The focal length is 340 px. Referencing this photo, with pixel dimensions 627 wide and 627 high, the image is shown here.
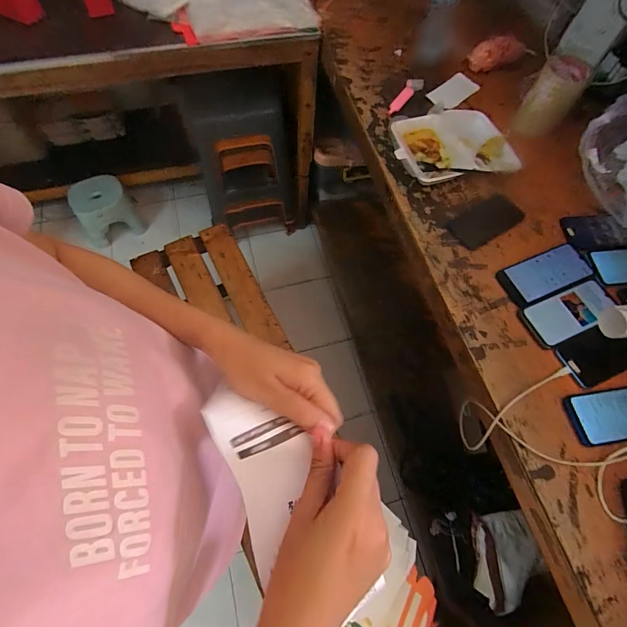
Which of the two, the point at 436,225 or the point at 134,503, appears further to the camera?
the point at 436,225

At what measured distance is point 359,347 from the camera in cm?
140.3

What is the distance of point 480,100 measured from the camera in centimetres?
85.9

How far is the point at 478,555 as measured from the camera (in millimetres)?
819

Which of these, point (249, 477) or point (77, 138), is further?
point (77, 138)

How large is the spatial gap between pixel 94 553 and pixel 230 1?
3.940ft

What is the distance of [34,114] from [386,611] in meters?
2.150

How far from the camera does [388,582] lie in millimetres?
702

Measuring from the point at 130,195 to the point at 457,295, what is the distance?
1.671m

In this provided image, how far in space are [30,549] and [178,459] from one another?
9.6 cm

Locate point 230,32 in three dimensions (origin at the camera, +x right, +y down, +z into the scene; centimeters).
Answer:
(-21.0, -71.0, 86.5)

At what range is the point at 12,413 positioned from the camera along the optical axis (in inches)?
6.37

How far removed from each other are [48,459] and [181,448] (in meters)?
0.092

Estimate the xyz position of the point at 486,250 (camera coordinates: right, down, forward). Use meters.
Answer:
(0.327, -0.119, 0.648)

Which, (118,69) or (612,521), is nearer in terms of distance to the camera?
(612,521)

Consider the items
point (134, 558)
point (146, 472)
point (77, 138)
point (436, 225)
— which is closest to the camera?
point (134, 558)

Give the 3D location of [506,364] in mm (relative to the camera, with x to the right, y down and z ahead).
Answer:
(317, 83, 563)

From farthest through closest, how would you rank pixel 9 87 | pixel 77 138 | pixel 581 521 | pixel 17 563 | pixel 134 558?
pixel 77 138, pixel 9 87, pixel 581 521, pixel 134 558, pixel 17 563

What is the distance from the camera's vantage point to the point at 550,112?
0.714 meters

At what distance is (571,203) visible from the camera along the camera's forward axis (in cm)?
69.1

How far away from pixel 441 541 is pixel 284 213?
4.152ft

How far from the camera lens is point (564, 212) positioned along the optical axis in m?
0.688

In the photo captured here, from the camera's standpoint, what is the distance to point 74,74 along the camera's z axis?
820 millimetres
